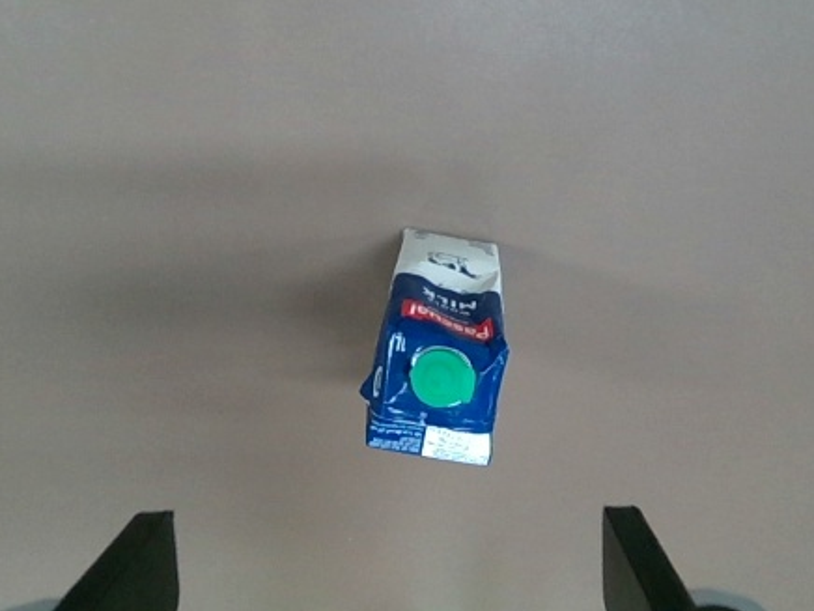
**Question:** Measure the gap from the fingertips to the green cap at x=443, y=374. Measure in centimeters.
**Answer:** 22.4cm

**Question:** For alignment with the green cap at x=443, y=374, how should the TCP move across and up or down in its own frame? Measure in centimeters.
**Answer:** right 1.6cm, then down 2.9cm

